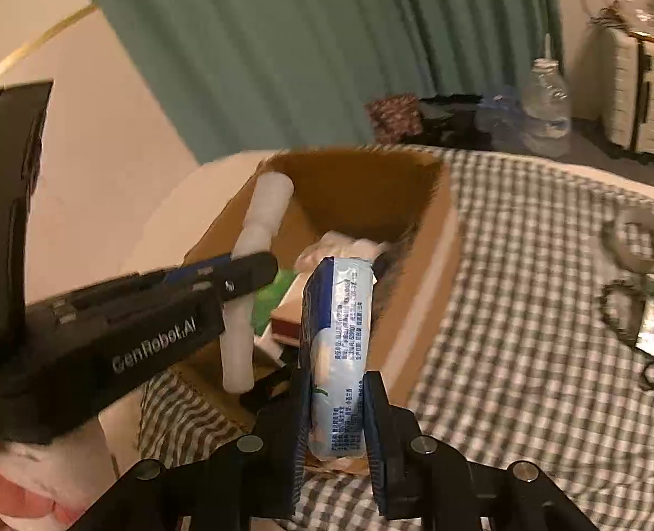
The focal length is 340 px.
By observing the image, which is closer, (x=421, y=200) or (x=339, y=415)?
(x=339, y=415)

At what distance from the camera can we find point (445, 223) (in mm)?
278

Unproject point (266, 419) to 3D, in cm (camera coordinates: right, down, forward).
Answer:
(-1.7, 4.2, 8.5)

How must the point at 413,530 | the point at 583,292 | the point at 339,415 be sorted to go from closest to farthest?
the point at 339,415 < the point at 413,530 < the point at 583,292

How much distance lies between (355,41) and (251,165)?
1.117 metres

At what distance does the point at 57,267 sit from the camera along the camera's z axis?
52.6 cm

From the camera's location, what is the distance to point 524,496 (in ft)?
0.158

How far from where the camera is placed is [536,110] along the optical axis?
3.713ft

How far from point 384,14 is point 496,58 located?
0.671 metres

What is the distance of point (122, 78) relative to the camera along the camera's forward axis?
56.6 centimetres

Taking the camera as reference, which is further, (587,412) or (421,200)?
(421,200)

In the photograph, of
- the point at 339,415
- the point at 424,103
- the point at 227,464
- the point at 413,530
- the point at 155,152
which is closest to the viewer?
the point at 227,464

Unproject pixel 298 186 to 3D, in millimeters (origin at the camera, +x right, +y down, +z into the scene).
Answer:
(-33, -93, 388)

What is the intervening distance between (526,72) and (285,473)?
2.105 m

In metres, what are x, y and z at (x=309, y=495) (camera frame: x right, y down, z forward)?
(-0.016, 0.200, 0.245)

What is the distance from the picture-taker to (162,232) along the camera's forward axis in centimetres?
65.0

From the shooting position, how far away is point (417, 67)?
5.721 feet

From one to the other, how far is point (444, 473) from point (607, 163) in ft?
5.644

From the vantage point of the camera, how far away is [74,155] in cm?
51.8

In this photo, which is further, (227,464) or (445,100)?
(445,100)

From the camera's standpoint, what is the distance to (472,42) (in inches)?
58.61

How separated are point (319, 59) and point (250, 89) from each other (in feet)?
1.206

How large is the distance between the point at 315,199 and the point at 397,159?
13.2cm
